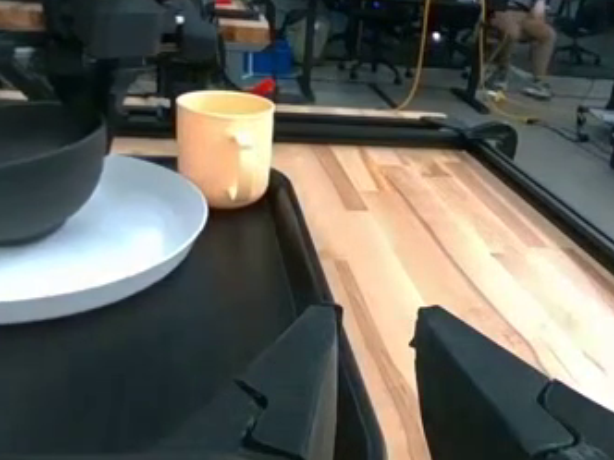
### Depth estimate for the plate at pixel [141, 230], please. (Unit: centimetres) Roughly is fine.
~48 cm

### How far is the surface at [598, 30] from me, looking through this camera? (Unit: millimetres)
~3994 mm

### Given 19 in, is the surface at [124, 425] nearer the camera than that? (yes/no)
Yes

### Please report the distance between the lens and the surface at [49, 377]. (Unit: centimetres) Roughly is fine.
~33 cm

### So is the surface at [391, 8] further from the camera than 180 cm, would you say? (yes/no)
Yes

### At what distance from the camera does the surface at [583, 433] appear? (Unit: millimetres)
~62 mm

